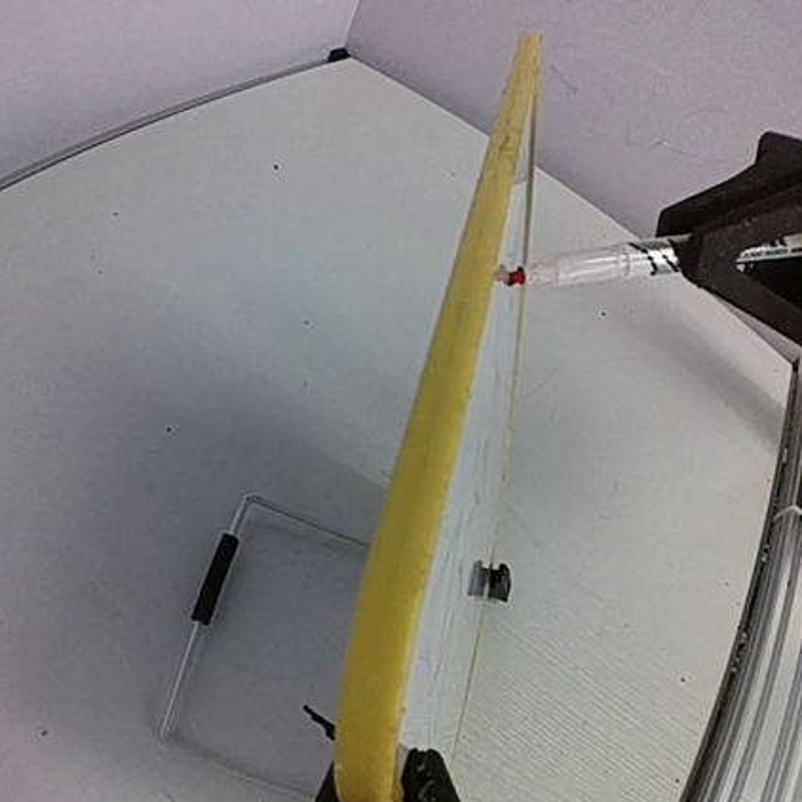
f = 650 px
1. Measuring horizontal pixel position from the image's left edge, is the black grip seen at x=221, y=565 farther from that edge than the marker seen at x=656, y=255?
No.
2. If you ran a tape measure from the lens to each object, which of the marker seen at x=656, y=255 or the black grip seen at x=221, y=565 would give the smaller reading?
The marker.
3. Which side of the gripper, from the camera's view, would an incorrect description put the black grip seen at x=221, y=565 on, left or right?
Right.
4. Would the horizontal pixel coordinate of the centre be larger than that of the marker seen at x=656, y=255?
No.
